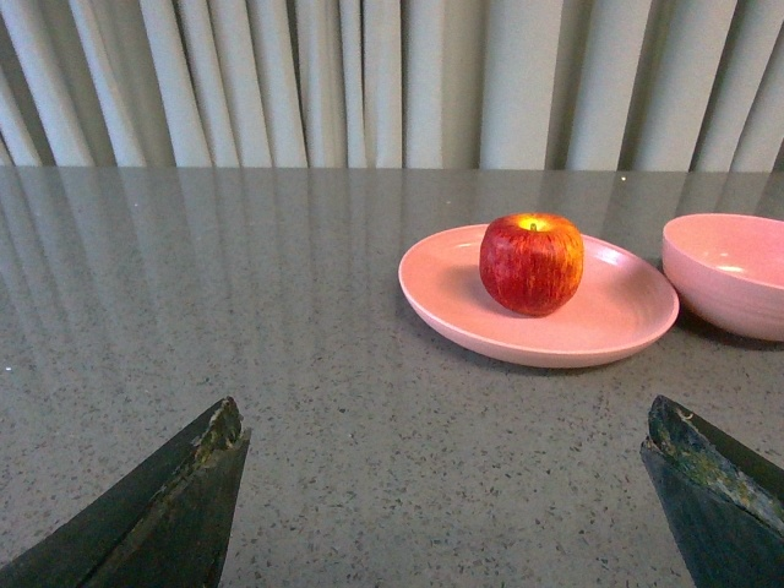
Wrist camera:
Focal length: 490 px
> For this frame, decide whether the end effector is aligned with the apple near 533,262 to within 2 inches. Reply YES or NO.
NO
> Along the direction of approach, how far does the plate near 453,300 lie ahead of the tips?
Roughly 9.5 inches
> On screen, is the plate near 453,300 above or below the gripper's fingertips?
Above
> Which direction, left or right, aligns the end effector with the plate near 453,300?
Right
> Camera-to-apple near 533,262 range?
Roughly 12.3 inches
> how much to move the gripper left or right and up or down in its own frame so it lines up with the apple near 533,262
Right: 3.2 inches and down: 2.6 inches
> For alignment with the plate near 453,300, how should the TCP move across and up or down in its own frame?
Right: 1.5 inches and down: 4.5 inches
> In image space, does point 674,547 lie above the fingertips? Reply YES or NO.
NO
